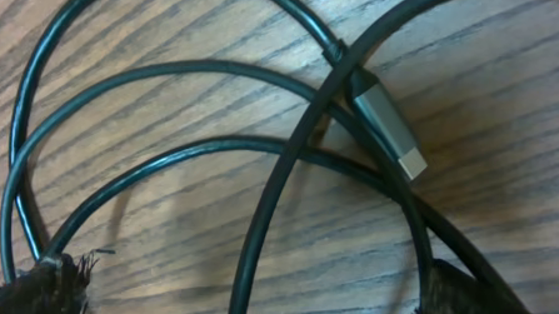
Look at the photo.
What's the depth of point [34, 153] in this frame?
154 mm
Does point [138, 250] fall at a range of less than 68 mm from the camera? Write 1 for yes and 0 for no.
0
Of the two, point [49, 123] and point [440, 310], which one is farther back?
Point [49, 123]
i need the depth for point [303, 218]
130 mm
Judging from the image, how far is point [34, 153] from point [303, 218]?
108 mm
Point [518, 309]: more than 200 mm from the lens or not? Write 1 for yes and 0 for no.
0
